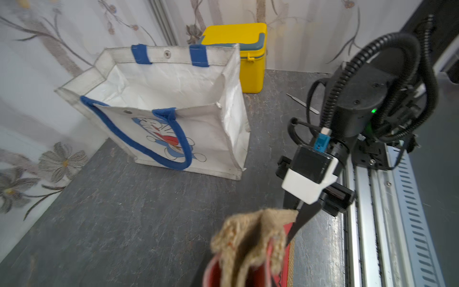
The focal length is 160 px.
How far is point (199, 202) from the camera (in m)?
0.373
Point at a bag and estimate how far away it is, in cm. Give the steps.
Location: (161, 82)
Opposite edges: (152, 46), (152, 165)
Size in the image = 165 − 46 = 119 px
Physical size ≈ 26.8 cm
Distance = focal length × physical size ÷ size in the image = 160 × 26.8 ÷ 119 = 36.0 cm
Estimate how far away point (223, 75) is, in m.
0.249
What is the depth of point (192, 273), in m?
0.308
